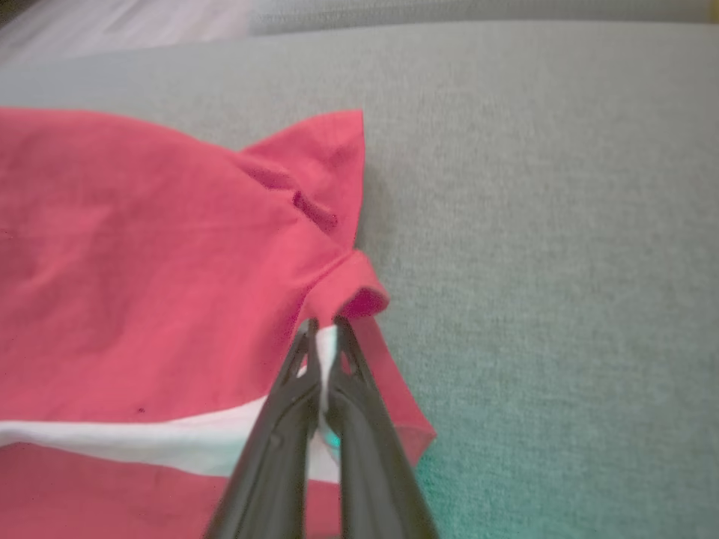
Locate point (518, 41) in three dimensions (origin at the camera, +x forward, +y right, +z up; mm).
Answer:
(274, 109, 156)

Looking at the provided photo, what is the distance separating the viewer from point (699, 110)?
0.215 m

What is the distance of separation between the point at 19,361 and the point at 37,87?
309mm

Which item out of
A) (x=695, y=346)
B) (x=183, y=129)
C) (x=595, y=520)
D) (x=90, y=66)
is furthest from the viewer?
(x=90, y=66)

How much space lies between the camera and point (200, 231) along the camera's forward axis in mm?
137

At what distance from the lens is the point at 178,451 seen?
110mm

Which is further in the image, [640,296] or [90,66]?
[90,66]

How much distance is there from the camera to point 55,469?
0.112 meters

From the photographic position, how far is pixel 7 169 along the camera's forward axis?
0.423 ft

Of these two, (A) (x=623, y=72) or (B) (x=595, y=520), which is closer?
(B) (x=595, y=520)

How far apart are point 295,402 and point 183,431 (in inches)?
2.54

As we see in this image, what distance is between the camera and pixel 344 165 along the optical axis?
16.4cm

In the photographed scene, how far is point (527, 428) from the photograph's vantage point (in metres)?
0.125

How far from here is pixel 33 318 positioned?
0.127 meters

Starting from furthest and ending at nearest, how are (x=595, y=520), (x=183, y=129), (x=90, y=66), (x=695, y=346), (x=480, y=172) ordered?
(x=90, y=66)
(x=183, y=129)
(x=480, y=172)
(x=695, y=346)
(x=595, y=520)

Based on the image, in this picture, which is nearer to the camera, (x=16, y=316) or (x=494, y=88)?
(x=16, y=316)

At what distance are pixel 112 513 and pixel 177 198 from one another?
0.373ft

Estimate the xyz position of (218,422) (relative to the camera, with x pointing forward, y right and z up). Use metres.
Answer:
(0.113, -0.046, -0.050)

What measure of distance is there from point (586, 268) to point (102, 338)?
0.633 ft

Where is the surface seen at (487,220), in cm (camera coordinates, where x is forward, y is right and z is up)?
(17.1, 5.6, 2.1)

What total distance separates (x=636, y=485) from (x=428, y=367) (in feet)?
0.235

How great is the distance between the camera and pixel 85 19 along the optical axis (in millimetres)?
1530

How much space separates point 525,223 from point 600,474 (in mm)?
99
